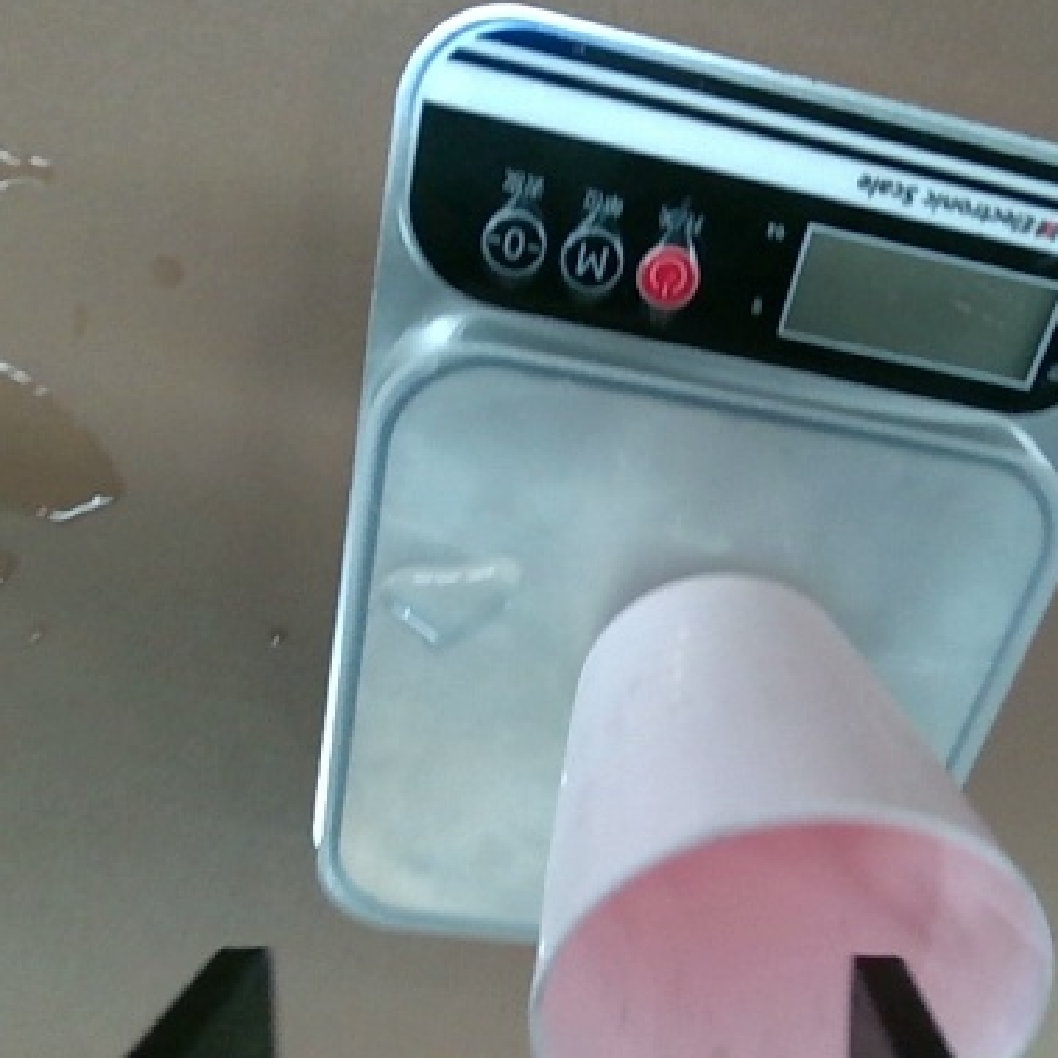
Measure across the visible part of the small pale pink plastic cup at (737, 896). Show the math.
Real span ≈ 8.2 cm
Edge pixels: (534, 1043), (934, 754)
Apparent span = √((934 − 534)² + (1043 − 754)²) = 493 px
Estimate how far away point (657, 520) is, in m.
0.219
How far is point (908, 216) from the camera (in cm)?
20.6
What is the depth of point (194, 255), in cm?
21.8
